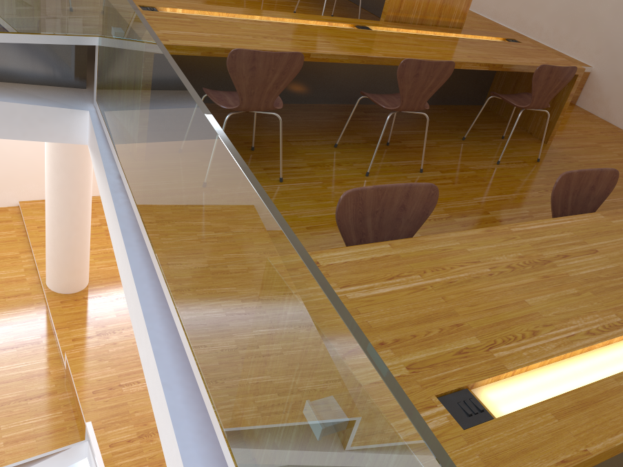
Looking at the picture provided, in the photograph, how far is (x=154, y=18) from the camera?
3.09 m

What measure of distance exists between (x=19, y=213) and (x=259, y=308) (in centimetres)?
695

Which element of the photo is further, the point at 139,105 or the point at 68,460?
the point at 68,460

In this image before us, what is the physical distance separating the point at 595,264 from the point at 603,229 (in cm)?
29

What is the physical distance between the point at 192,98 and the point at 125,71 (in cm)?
105

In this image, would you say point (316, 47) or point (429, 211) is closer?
point (429, 211)

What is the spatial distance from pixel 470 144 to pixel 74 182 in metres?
3.64

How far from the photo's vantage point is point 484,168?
399cm

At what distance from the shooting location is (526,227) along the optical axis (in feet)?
6.62

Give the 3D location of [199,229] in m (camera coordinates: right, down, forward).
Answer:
(-0.35, -0.01, 1.91)

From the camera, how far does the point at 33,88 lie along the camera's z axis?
353 centimetres

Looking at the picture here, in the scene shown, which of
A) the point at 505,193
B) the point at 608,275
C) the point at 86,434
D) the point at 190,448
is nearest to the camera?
the point at 608,275

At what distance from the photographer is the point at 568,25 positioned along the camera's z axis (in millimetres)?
5839

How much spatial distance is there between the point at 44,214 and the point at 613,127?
6362mm

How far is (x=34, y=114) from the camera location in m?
3.39

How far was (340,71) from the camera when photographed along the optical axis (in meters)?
4.26

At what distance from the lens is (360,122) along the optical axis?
420 centimetres

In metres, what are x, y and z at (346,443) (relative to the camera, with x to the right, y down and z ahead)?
(0.07, 0.40, 1.16)

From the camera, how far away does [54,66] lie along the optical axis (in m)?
3.57

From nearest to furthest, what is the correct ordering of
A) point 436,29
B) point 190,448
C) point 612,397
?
point 612,397 → point 190,448 → point 436,29

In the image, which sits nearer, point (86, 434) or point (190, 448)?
point (190, 448)

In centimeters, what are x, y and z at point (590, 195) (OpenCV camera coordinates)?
(111, -15, 243)
